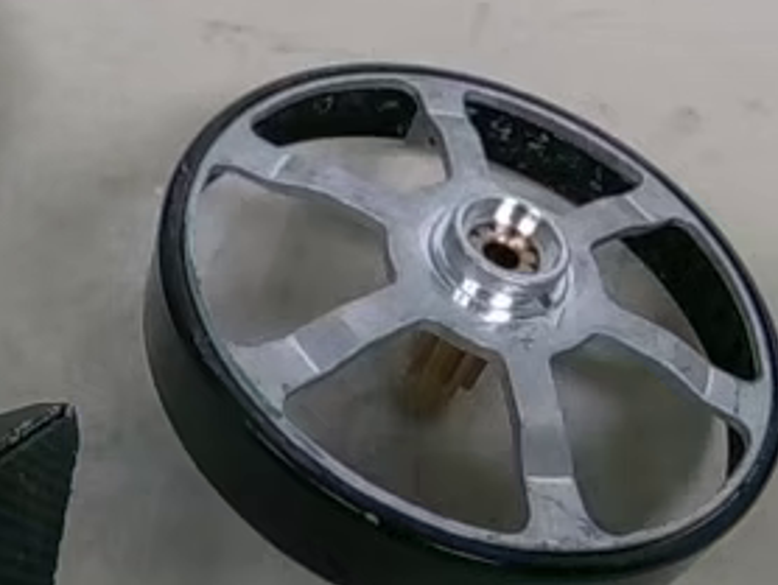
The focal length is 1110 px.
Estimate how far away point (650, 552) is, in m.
0.114
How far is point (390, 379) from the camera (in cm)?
15.0
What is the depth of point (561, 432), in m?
0.123
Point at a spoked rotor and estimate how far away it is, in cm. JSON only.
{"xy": [465, 326], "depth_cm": 13.0}
